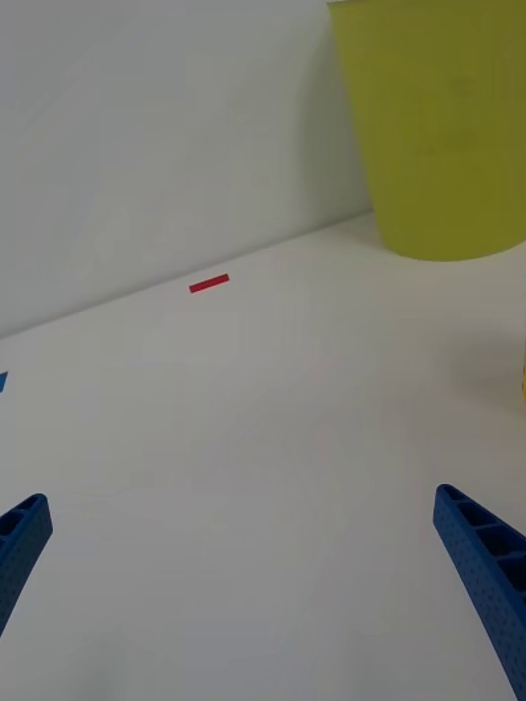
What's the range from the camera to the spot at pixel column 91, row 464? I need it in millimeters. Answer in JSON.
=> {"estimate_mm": 400}
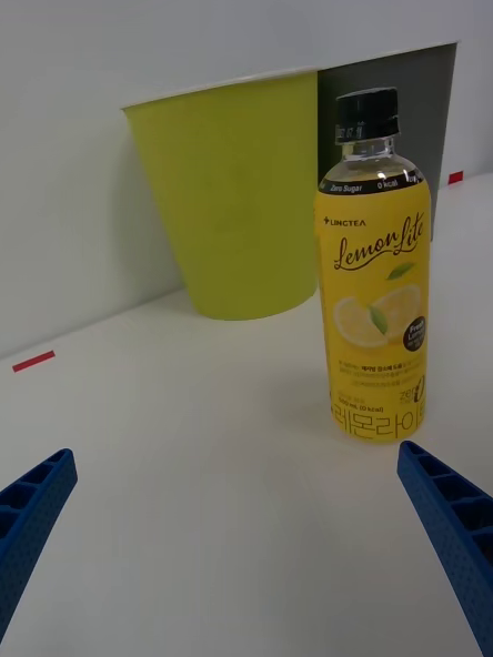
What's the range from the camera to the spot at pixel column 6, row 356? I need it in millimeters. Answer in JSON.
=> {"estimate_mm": 516}
